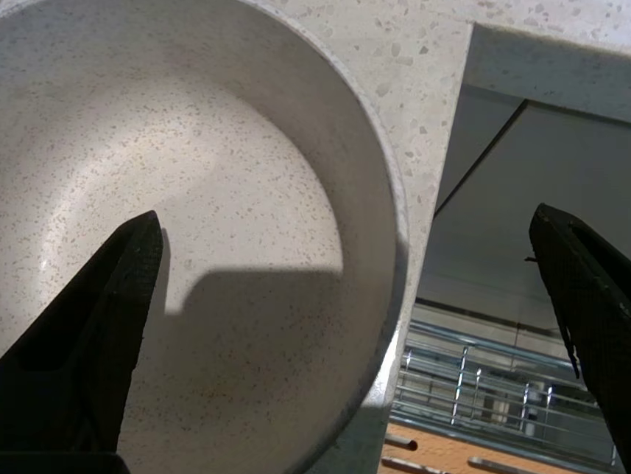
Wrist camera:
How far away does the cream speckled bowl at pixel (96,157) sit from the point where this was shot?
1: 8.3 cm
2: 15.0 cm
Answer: 2: 15.0 cm
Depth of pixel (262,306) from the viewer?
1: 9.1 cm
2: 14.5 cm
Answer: 2: 14.5 cm
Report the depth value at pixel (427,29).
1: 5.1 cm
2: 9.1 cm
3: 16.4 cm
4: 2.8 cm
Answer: 3: 16.4 cm
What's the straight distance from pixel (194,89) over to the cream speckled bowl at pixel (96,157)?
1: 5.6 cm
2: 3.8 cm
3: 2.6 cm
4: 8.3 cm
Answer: 2: 3.8 cm
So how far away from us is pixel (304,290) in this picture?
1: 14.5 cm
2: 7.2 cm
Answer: 1: 14.5 cm
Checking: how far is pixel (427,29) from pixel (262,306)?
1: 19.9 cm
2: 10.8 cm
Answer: 2: 10.8 cm
